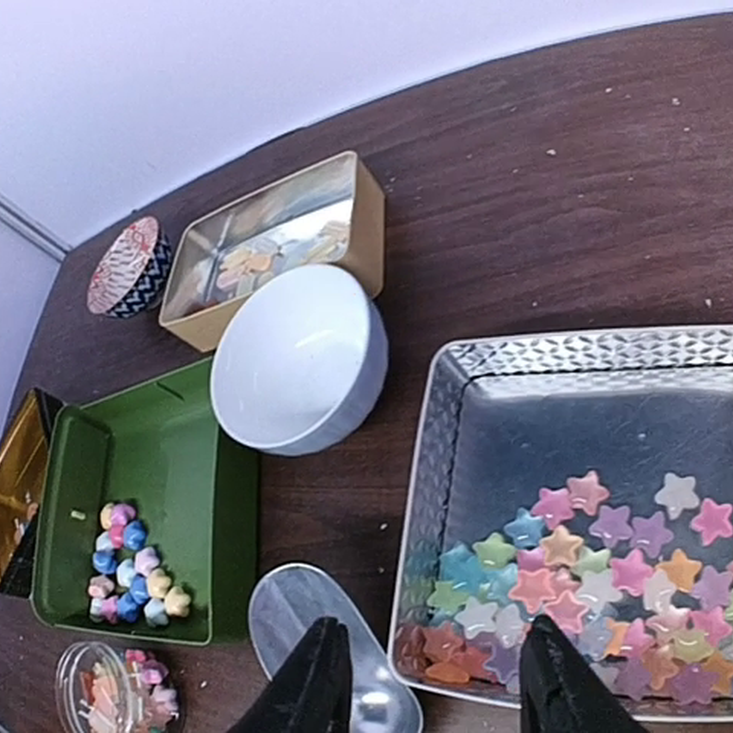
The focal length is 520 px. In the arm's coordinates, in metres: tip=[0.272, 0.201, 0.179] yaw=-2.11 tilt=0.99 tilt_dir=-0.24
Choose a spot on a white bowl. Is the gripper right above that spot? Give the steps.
White bowl: at (300, 362)
Where the gripper would land: (572, 624)
Gap right in the picture ≈ -0.155 m
Gap up in the picture ≈ 0.172 m
Picture right, in the arm's axes = (cos(yaw), sin(yaw)) = (cos(-2.11), sin(-2.11)) = (-0.513, -0.858)
Picture up, in the arm's axes = (-sin(yaw), cos(yaw)) = (0.858, -0.513)
Move = gap right × picture right + gap up × picture up = -0.155 × (-0.513, -0.858) + 0.172 × (0.858, -0.513) = (0.227, 0.045) m
Target = tip + move = (0.272, 0.201) + (0.227, 0.045) = (0.499, 0.246) m
Distance to move = √(0.227² + 0.045²) = 0.231 m
Lined up (within 0.02 m)? 0.231 ≥ 0.02, so no
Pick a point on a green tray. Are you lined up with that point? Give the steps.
Green tray: at (147, 446)
Where the gripper would land: (572, 624)
Gap right in the picture ≈ -0.337 m
Gap up in the picture ≈ 0.140 m
Picture right, in the arm's axes = (cos(yaw), sin(yaw)) = (cos(-2.11), sin(-2.11)) = (-0.513, -0.858)
Picture up, in the arm's axes = (-sin(yaw), cos(yaw)) = (0.858, -0.513)
Move = gap right × picture right + gap up × picture up = -0.337 × (-0.513, -0.858) + 0.140 × (0.858, -0.513) = (0.293, 0.217) m
Target = tip + move = (0.272, 0.201) + (0.293, 0.217) = (0.565, 0.418) m
Distance to move = √(0.293² + 0.217²) = 0.365 m
Lined up (within 0.02 m)? 0.365 ≥ 0.02, so no
